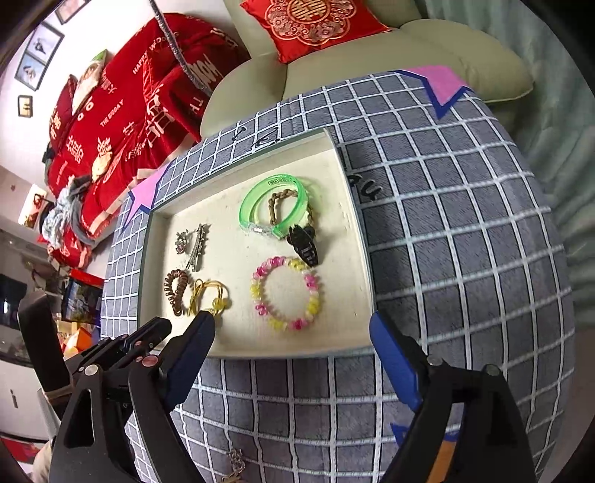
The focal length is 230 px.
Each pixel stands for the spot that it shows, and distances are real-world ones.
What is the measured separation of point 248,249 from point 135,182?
101.0 cm

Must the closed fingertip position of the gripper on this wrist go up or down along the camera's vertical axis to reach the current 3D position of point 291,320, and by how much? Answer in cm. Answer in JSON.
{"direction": "down", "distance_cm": 2.3}

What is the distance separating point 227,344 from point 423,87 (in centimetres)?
40.7

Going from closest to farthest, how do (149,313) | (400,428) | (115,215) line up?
(400,428) < (149,313) < (115,215)

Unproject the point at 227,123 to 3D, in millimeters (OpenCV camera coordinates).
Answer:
(-159, -324, 484)

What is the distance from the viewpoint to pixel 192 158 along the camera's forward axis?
1.202ft

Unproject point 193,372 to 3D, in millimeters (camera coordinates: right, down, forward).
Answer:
(-44, 53, 86)

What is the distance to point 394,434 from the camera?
0.13m

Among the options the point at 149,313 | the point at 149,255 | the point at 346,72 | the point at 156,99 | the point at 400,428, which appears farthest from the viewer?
the point at 156,99

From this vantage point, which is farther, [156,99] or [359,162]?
[156,99]

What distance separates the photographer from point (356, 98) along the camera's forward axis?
0.25 metres

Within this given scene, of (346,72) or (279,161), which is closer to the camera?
(279,161)

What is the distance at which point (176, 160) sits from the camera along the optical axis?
39.5 centimetres

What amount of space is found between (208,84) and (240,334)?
977 millimetres

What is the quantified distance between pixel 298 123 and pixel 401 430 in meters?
0.36

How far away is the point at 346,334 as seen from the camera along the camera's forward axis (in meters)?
0.18

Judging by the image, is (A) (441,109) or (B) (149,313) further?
(B) (149,313)

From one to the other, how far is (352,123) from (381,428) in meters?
0.32

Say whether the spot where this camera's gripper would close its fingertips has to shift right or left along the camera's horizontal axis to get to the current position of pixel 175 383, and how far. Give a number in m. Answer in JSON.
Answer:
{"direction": "left", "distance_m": 0.046}

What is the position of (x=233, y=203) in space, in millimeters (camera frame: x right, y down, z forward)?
(-72, -63, 272)

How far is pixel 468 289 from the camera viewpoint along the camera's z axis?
14.5 centimetres

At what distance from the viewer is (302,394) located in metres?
0.17

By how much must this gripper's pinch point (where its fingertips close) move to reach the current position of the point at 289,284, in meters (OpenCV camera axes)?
(-0.003, -0.009, 0.079)

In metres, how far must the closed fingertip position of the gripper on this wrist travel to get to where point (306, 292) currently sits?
0.07

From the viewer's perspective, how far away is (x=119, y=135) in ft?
3.60

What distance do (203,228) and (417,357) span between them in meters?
0.27

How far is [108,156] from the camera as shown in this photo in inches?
45.32
